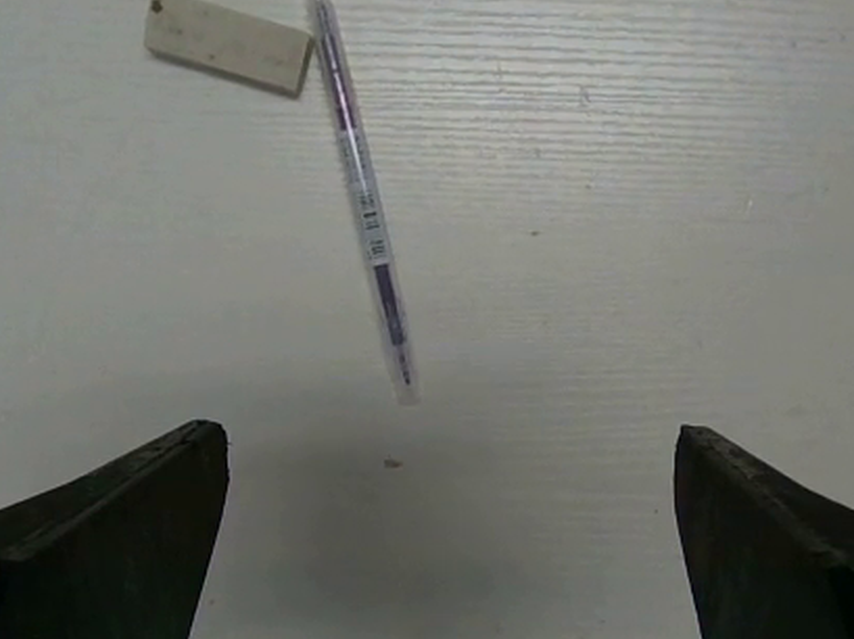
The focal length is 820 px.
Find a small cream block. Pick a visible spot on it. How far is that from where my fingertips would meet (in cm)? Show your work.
Where the fingertips would meet: pixel (445, 442), depth: about 14.9 cm
Small cream block: pixel (191, 30), depth: about 27.5 cm
Forward = object depth - fingertip depth = 27.5 - 14.9 = 12.6 cm
Right of the fingertips: about -9.0 cm
Down from the fingertips: about -12.5 cm
Straight-line distance = sqrt(forward^2 + right^2 + down^2) = sqrt(12.6^2 + (-9.0)^2 + (-12.5)^2) = 19.9 cm
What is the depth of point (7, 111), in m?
0.285
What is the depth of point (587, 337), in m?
0.309
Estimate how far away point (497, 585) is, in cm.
32.2
